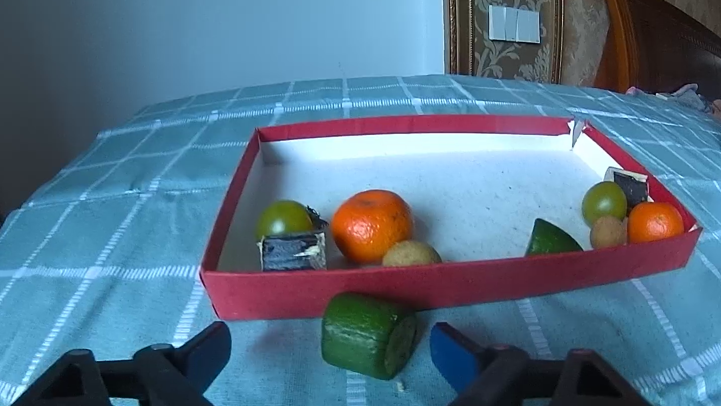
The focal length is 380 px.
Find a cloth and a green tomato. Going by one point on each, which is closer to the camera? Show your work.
Cloth: pixel (94, 265), depth ≈ 22.8 cm
Green tomato: pixel (285, 215), depth ≈ 19.9 cm
Comparison: 19.9 < 22.8
Closer to the camera: green tomato
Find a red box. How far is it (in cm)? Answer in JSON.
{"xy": [477, 145], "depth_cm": 31.6}
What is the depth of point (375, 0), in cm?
73.0
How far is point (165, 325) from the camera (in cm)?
18.3
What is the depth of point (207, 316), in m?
0.188
